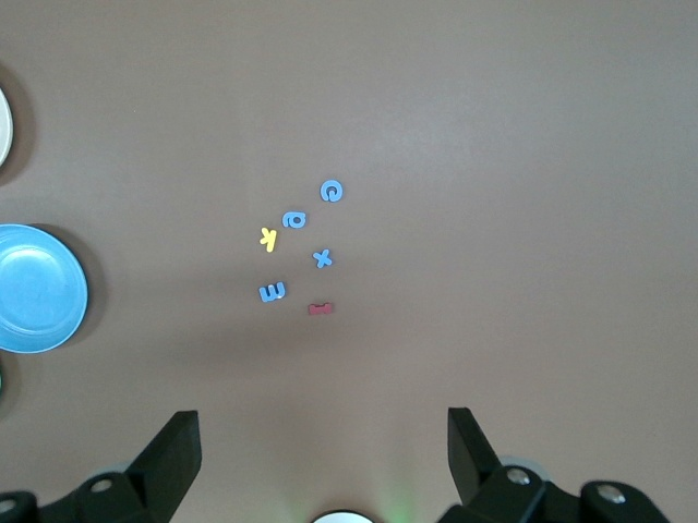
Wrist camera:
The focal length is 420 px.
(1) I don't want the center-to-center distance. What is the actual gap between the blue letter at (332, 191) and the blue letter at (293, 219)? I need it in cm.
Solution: 3.7
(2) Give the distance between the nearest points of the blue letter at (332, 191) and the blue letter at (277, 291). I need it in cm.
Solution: 14.1
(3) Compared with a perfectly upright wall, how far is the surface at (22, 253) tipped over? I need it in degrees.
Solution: 89
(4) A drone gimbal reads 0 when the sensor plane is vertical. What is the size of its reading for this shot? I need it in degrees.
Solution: 80
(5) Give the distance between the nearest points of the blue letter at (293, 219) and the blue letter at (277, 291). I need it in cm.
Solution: 8.4
